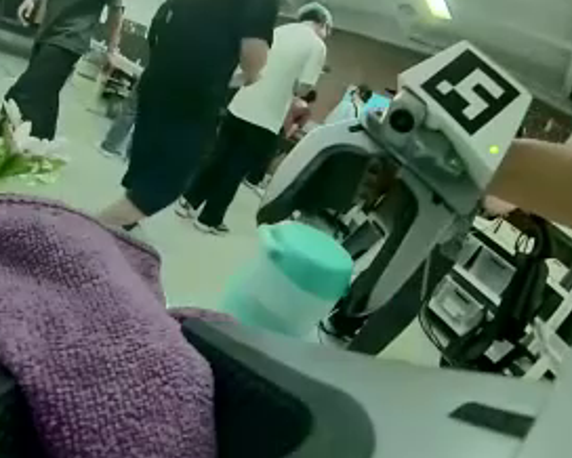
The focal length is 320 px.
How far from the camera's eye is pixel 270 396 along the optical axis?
79 millimetres

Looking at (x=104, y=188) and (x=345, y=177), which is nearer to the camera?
(x=345, y=177)

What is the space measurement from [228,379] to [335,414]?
0.035 metres

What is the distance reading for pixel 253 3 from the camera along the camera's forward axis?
986mm

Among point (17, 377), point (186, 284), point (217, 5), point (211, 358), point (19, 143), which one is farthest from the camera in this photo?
point (186, 284)

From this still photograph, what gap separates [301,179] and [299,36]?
177.1 cm

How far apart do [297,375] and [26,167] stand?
13.22 inches

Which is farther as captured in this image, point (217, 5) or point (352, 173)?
point (217, 5)

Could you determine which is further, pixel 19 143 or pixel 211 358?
pixel 19 143

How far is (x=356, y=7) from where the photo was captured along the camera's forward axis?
4.065 metres

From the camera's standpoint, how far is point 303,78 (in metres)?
1.775

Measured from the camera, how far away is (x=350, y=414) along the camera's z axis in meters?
0.064

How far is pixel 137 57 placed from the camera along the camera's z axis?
2304 millimetres

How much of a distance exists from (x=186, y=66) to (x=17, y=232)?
1151 millimetres

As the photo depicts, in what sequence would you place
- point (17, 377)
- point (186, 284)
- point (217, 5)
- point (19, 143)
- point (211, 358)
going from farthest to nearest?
point (186, 284) > point (217, 5) > point (19, 143) > point (211, 358) > point (17, 377)

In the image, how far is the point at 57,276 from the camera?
68 mm

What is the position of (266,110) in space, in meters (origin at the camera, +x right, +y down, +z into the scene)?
(-0.087, -0.693, 1.848)

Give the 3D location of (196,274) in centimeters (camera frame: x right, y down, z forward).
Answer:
(-47.7, 26.4, 176.3)

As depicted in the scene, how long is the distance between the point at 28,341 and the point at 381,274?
191 millimetres

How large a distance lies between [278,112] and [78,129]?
184.4cm

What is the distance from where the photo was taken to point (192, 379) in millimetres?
82

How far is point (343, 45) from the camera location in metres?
4.264

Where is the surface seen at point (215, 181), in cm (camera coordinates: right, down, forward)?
(-46.1, -31.5, 213.7)
